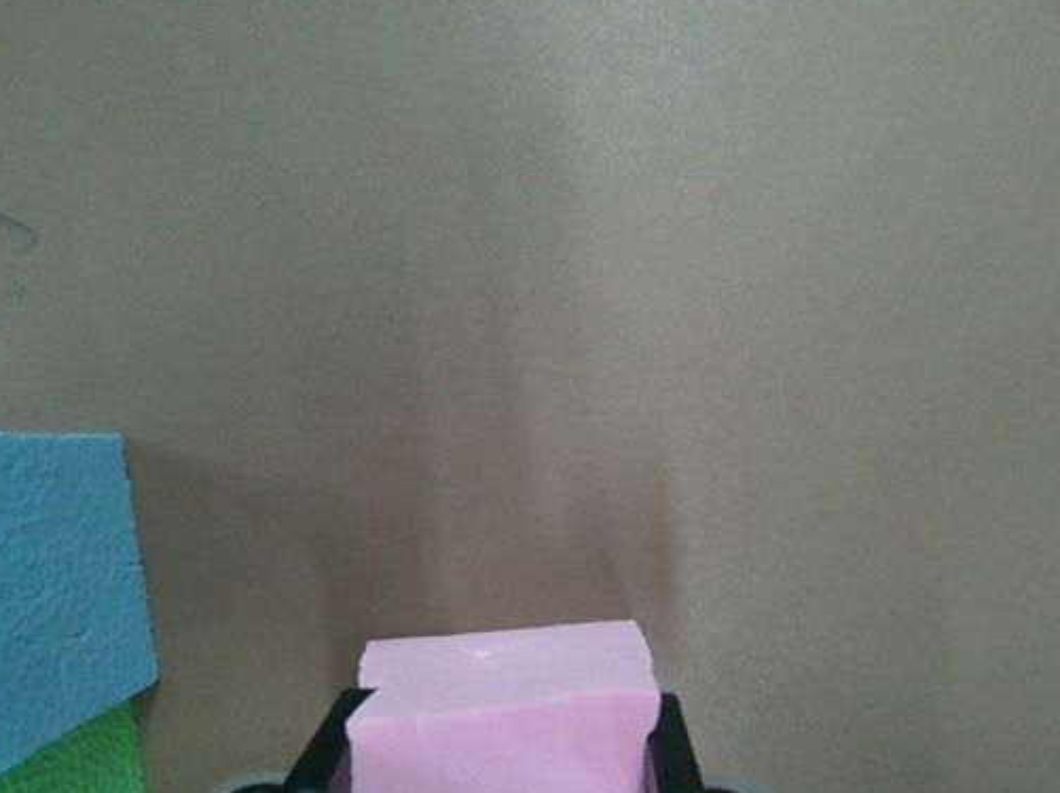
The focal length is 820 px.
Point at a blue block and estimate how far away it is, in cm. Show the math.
Pixel: (3, 595)
Opposite edges: (16, 434), (16, 764)
Size in the image = 764 - 434 = 330 px
True size ≈ 6.0 cm
Depth = focal length × true size / size in the image = 820 × 6.0 / 330 = 14.9 cm
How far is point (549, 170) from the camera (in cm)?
19.3
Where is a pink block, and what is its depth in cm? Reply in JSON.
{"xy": [496, 673], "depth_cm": 15.4}
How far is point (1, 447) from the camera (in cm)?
15.1
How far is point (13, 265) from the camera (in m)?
0.19
